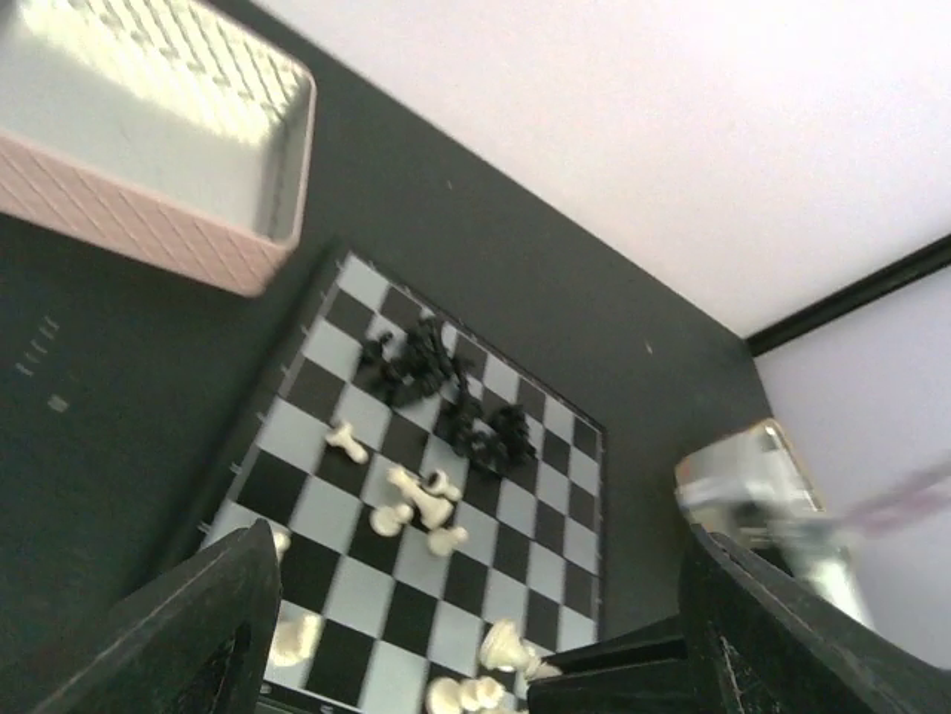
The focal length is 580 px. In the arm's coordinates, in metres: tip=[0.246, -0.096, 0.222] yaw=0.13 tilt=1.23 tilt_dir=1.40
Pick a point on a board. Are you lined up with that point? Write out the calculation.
Board: at (407, 613)
Where the gripper would land, going straight down: (136, 703)
Offset right in the picture ≈ 0.114 m
Offset up in the picture ≈ 0.052 m
Picture right, in the arm's axes = (cos(yaw), sin(yaw)) = (cos(0.13), sin(0.13)) = (0.992, 0.130)
Picture up, in the arm's axes = (-sin(yaw), cos(yaw)) = (-0.130, 0.992)
Move = offset right * picture right + offset up * picture up = 0.114 * (0.992, 0.130) + 0.052 * (-0.130, 0.992) = (0.106, 0.066) m
New position = tip + move = (0.246, -0.096) + (0.106, 0.066) = (0.352, -0.030) m
Distance to move = sqrt(0.106^2 + 0.066^2) = 0.125 m
Lined up (within 0.02 m)? 0.125 >= 0.02, so no
